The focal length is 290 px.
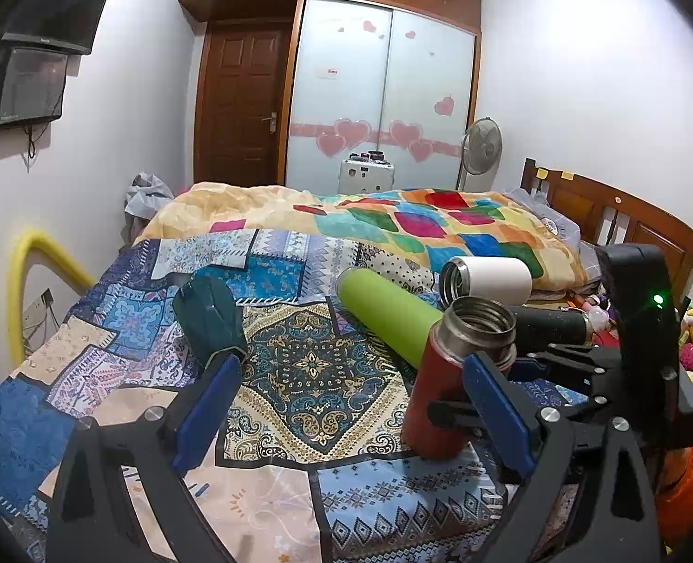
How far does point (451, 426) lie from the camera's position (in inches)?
5.66

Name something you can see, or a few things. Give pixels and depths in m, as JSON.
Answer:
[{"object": "lime green flask", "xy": [390, 314], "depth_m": 0.300}, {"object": "dark teal cup", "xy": [211, 319], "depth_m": 0.252}, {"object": "white cup", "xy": [487, 277], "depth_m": 0.358}, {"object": "bed", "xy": [120, 394], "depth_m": 0.202}, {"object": "headboard", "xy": [583, 200], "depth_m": 1.068}]

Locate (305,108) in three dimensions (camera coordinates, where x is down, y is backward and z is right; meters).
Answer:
(-1.275, -1.825, -0.310)

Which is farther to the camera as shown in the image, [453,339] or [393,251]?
[393,251]

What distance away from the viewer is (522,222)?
3.266 ft

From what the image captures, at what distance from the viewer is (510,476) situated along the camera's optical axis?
0.086m

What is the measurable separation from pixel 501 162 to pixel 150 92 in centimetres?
260.1

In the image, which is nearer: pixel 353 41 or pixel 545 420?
pixel 545 420

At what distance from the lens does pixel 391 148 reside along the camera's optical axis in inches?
80.86

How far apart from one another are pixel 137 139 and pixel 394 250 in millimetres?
1842

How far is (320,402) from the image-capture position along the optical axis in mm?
242

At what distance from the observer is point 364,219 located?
0.766 metres

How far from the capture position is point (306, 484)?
166 mm

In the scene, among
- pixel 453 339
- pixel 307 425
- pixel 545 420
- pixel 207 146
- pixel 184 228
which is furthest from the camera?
pixel 207 146

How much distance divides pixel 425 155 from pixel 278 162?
1.168 meters

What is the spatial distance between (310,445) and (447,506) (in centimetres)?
11.7

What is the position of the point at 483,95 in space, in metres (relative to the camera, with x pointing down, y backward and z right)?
(-1.533, -1.788, 1.125)

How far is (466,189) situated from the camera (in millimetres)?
2189
